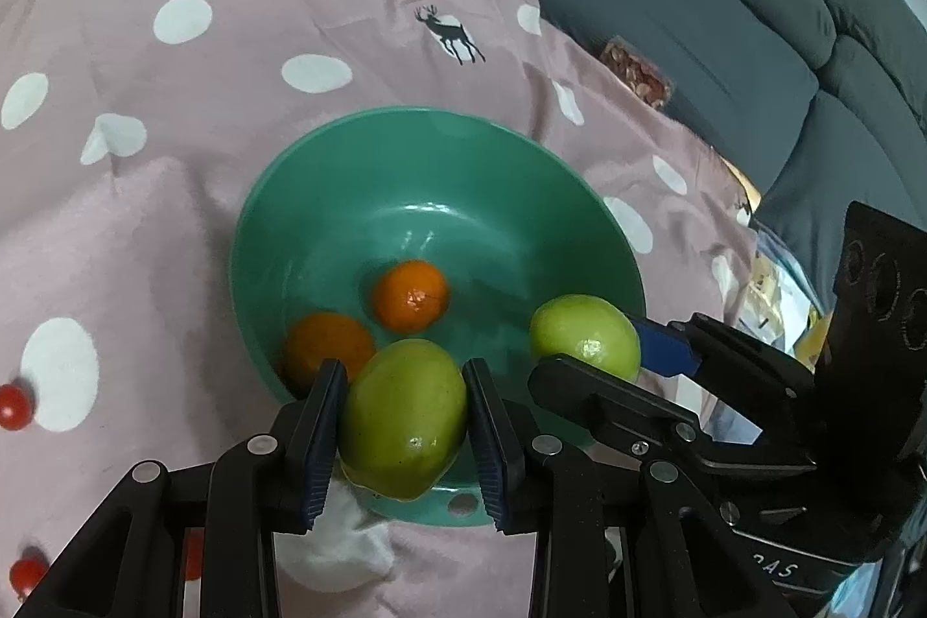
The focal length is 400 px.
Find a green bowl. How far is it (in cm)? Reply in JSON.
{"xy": [343, 161], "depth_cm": 22.3}
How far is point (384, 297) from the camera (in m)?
0.207
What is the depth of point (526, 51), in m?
0.490
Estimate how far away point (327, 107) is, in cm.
32.1
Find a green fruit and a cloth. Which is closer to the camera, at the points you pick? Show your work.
Green fruit: at (403, 426), depth ≈ 8.9 cm
Cloth: at (214, 82), depth ≈ 31.0 cm
Compare the depths: 8.9 < 31.0
Closer: green fruit
